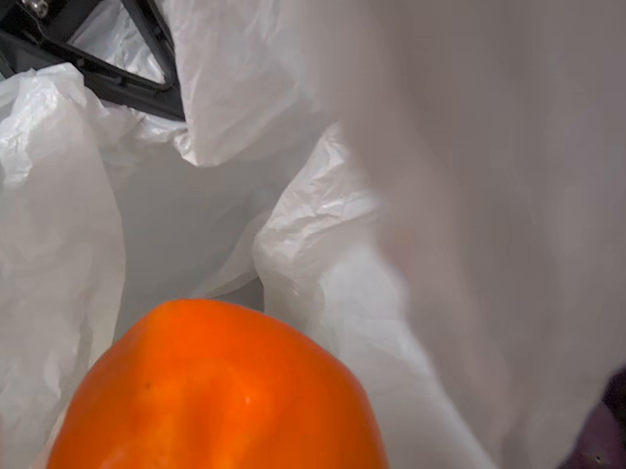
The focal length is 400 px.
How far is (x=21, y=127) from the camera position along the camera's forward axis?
0.11 meters

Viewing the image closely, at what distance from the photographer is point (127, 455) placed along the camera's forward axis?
5.0cm

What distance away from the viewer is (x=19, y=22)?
131 mm

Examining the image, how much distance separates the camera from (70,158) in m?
0.12

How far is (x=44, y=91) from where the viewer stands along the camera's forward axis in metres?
0.12

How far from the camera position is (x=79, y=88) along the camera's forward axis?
128 mm

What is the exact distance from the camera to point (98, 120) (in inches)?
5.32
